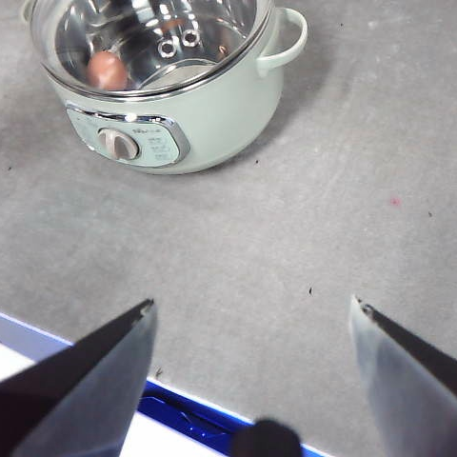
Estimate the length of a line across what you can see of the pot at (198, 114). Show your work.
Actual size ≈ 22.5 cm
Edges: (53, 87), (282, 87)
Size in pixels = 282 - 53 = 229 px
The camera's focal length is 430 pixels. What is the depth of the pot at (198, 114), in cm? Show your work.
Distance from the camera = focal length * actual size / size in pixels = 430 * 22.5 / 229 = 42.2 cm
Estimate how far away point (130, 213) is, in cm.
47.6
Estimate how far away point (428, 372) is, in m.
0.089
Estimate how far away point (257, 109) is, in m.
0.442
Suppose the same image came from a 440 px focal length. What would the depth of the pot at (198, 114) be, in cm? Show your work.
Distance from the camera = focal length * actual size / size in pixels = 440 * 22.5 / 229 = 43.2 cm
